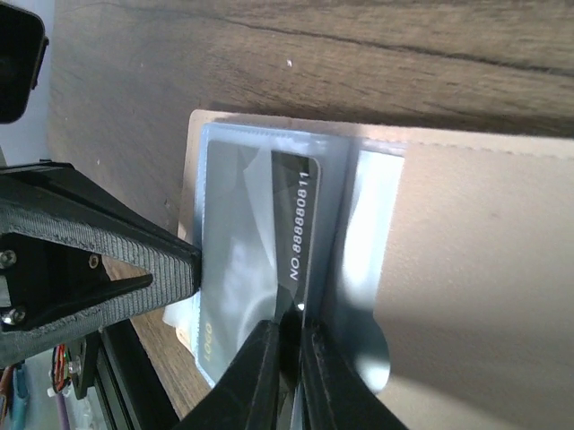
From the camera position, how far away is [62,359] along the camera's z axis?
0.304 metres

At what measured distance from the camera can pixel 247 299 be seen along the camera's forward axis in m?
0.104

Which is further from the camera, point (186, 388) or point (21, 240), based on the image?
point (186, 388)

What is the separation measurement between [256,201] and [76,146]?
32.5 cm

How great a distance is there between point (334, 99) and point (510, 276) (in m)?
0.061

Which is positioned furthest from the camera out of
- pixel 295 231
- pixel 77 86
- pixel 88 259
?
pixel 77 86

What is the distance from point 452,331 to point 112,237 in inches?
4.14

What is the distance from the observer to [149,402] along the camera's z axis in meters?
0.213

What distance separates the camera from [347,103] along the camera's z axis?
9.3 centimetres

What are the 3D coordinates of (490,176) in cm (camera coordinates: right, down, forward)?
(3.9, -0.7, 6.5)

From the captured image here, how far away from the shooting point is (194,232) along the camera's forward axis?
5.26 inches

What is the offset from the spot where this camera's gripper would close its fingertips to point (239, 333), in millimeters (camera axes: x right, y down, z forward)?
(-16, 2, 12)

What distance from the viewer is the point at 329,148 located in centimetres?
8.1

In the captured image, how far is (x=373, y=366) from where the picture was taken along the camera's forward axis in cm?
8.5

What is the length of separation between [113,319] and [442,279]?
0.112 meters

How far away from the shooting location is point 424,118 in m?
0.077

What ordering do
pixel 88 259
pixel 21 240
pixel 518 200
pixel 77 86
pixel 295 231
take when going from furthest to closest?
pixel 77 86, pixel 88 259, pixel 21 240, pixel 295 231, pixel 518 200

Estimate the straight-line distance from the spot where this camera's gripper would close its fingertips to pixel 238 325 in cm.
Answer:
2.1

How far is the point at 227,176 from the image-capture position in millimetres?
108

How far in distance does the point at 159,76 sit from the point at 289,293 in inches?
6.02

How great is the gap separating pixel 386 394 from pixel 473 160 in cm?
5.7

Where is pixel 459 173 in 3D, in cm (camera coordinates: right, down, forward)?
(3.4, -0.8, 6.8)

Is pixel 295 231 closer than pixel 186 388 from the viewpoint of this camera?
Yes

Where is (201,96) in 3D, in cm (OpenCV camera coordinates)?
(-3.7, -5.2, 15.3)

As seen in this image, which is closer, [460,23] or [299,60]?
[460,23]

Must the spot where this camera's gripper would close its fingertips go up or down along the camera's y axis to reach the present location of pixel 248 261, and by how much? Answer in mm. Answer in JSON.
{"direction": "up", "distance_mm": 21}

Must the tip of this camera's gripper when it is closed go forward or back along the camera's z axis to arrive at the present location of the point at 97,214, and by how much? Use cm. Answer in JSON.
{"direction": "forward", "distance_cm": 2.7}
